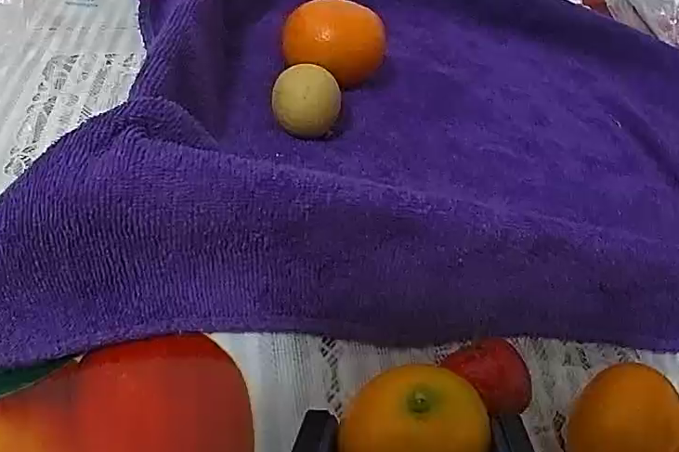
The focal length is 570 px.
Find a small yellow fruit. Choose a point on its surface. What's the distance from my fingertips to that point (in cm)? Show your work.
Where the fingertips would meet: pixel (409, 431), depth ≈ 13.1 cm
Small yellow fruit: pixel (307, 94), depth ≈ 17.6 cm
Ahead = object depth - fingertip depth = 17.6 - 13.1 = 4.5 cm
Right of the fingertips ≈ -3.3 cm
Down from the fingertips ≈ -9.6 cm
Total distance = sqrt(ahead^2 + right^2 + down^2) = sqrt(4.5^2 + (-3.3)^2 + (-9.6)^2) = 11.1 cm
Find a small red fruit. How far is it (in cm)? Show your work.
Pixel: (493, 367)
Edge pixels: (466, 345), (528, 406)
Span in pixels = sqrt((528 - 466)^2 + (406 - 345)^2) = 87 px
Physical span ≈ 2.2 cm
Depth = focal length * physical span / span in pixels = 570 * 2.2 / 87 = 14.4 cm
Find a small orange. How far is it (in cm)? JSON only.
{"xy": [338, 35], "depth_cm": 19.7}
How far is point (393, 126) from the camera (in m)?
0.209
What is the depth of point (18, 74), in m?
0.171
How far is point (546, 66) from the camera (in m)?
0.295
